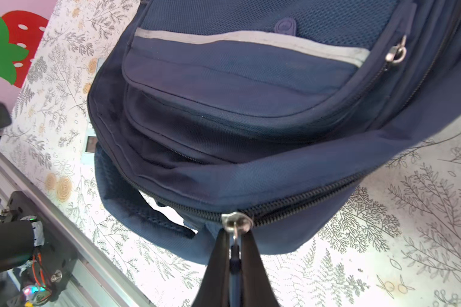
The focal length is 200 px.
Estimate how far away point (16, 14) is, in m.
0.449
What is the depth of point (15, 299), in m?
0.295
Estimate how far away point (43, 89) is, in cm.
41.0
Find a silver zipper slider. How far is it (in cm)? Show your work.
Pixel: (238, 223)
Endpoints: (226, 231), (244, 213)
Span in the image = sqrt((244 - 226)^2 + (231 - 213)^2) = 25 px
Physical span: about 1.0 cm
Depth = focal length * physical span / span in the image = 200 * 1.0 / 25 = 8.0 cm
